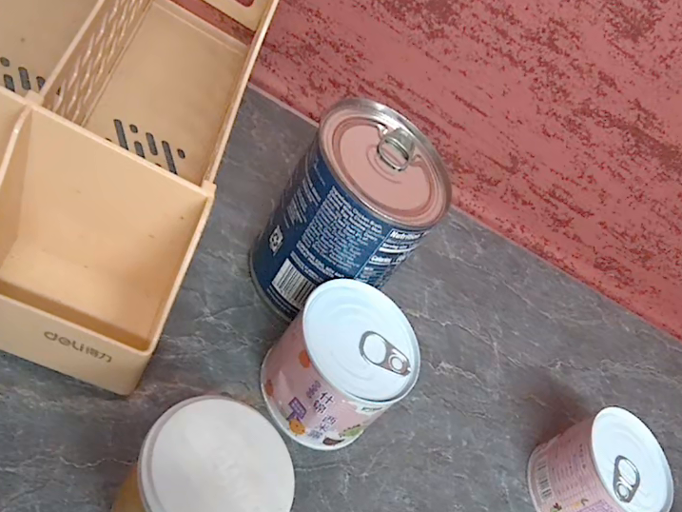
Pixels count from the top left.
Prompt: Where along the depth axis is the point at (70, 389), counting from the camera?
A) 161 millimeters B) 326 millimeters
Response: B

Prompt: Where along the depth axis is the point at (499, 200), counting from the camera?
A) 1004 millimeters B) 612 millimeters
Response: B

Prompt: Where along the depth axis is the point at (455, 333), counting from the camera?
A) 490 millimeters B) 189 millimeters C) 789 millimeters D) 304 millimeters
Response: A

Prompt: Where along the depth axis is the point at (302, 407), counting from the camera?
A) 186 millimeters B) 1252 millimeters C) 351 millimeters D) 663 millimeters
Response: C

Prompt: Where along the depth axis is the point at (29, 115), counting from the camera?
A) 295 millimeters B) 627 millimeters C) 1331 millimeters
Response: A

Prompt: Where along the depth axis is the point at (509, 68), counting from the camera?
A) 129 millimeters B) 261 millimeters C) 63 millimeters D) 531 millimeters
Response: D

